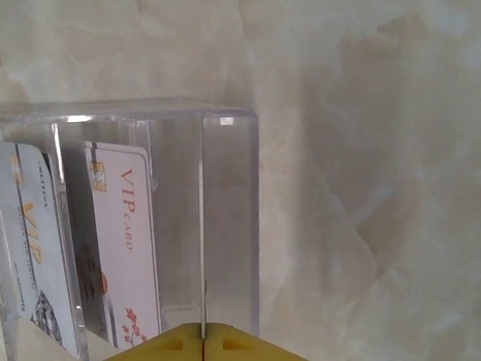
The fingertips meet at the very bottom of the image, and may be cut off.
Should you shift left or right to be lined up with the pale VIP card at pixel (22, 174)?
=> Left for the pale VIP card at pixel (22, 174).
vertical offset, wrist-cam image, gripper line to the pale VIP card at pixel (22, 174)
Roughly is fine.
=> That's 1cm up, gripper frame.
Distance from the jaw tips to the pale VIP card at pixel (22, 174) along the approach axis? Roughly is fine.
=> 8cm or so.
